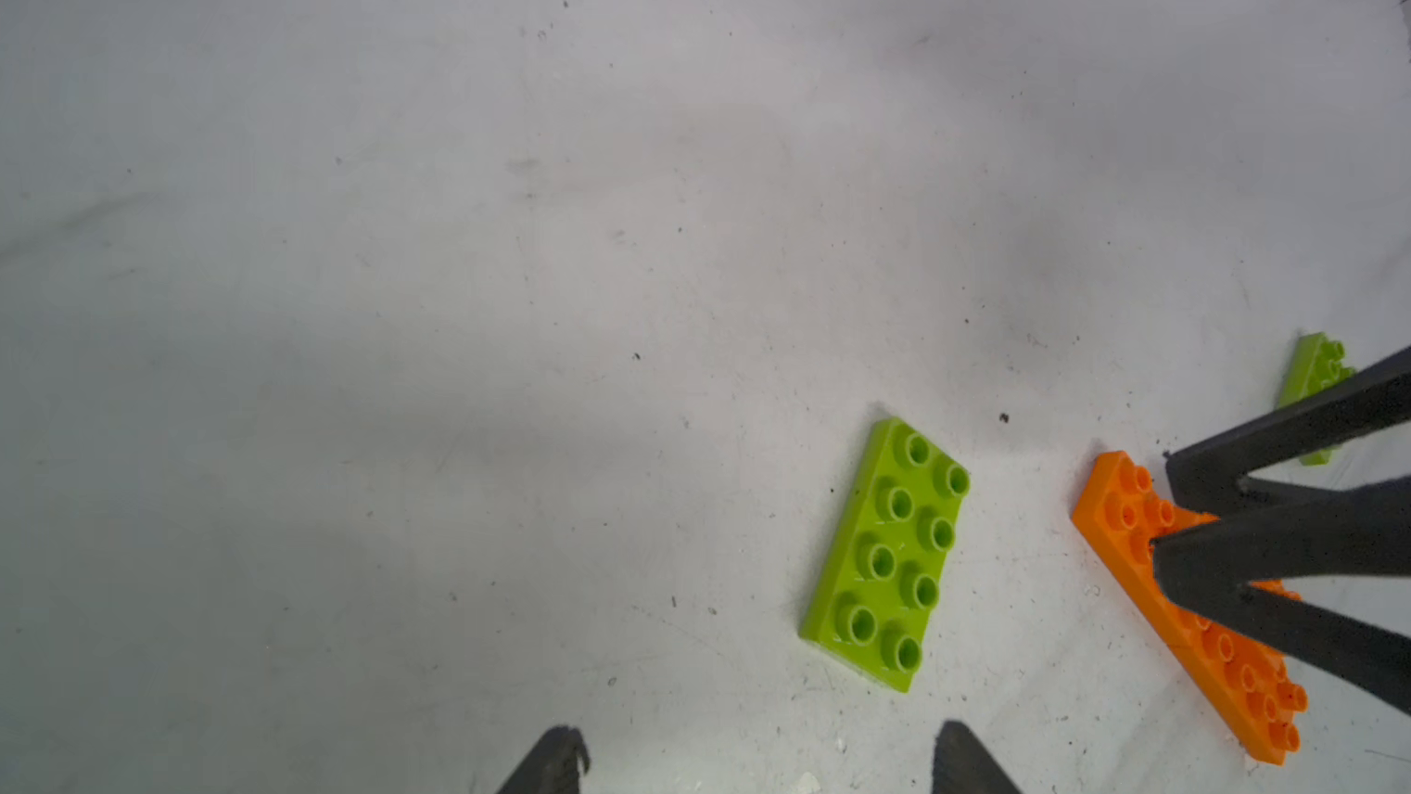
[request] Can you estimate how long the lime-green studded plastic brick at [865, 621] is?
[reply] approximately 60 millimetres
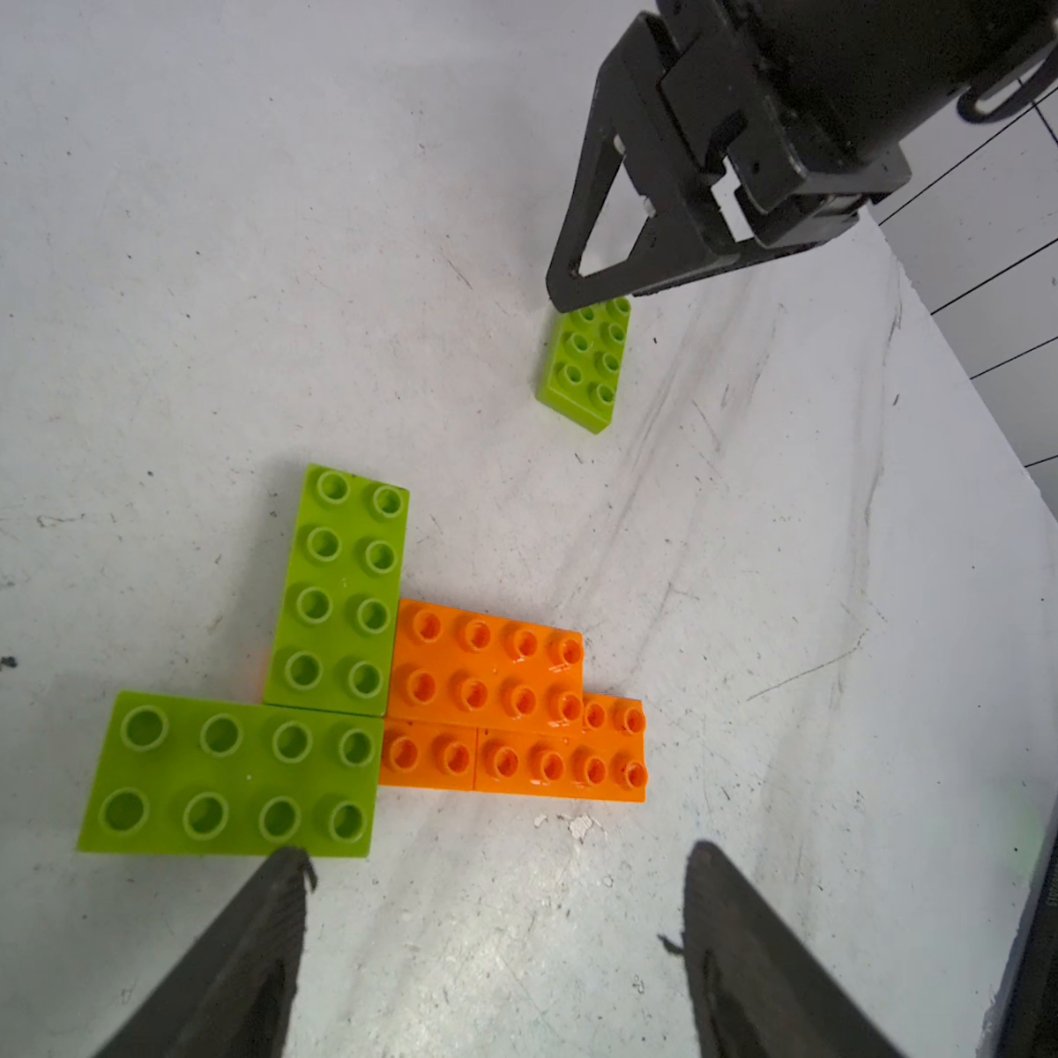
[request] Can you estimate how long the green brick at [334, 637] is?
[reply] approximately 61 millimetres
